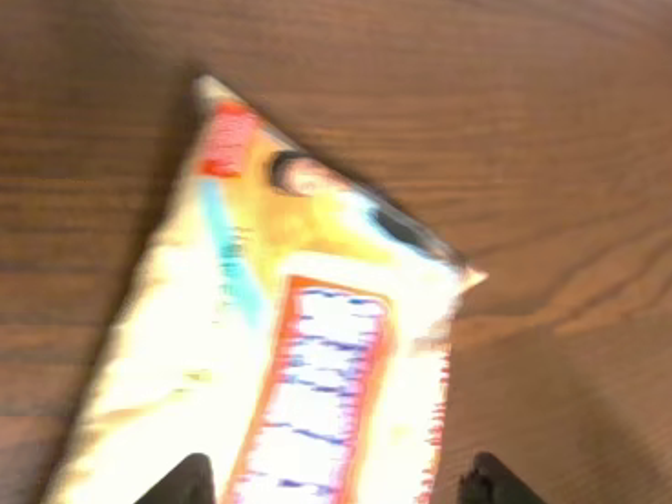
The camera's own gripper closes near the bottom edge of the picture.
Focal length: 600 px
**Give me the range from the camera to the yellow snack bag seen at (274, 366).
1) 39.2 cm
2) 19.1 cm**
2)

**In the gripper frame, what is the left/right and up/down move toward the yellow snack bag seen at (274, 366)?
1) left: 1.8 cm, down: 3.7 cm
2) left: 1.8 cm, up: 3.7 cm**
1)

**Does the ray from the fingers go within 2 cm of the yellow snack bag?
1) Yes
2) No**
2)

